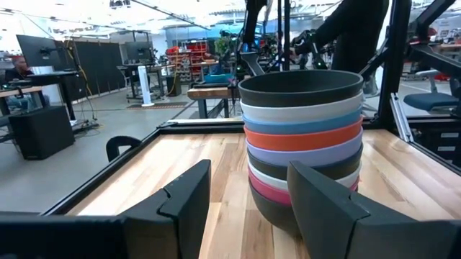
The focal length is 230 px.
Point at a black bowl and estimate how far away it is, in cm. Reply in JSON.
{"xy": [311, 83], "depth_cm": 33.3}
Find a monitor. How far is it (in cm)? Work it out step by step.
Position in the image: (39, 49)
Endpoints: (38, 37), (38, 65)
Size in the image = 65 − 37 = 28 px
Physical size ≈ 42.5 cm
Distance = focal length × physical size / size in the image = 230 × 42.5 / 28 = 349.1 cm
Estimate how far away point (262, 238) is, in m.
0.329
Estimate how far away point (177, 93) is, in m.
5.374
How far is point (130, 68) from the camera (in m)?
4.993
